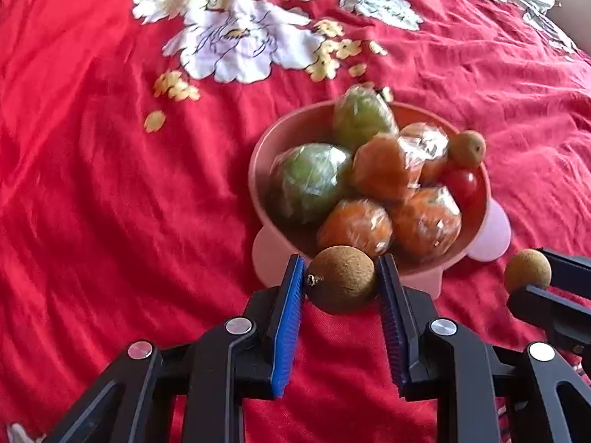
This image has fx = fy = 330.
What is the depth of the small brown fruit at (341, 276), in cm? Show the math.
Real size ≈ 2.4 cm
Opposite edges: (341, 246), (341, 314)
Apparent size = 314 − 246 = 68 px
Depth = focal length × real size ÷ apparent size = 330 × 2.4 ÷ 68 = 11.6 cm
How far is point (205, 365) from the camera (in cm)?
6.2
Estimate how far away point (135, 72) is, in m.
0.227
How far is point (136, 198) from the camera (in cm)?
16.4
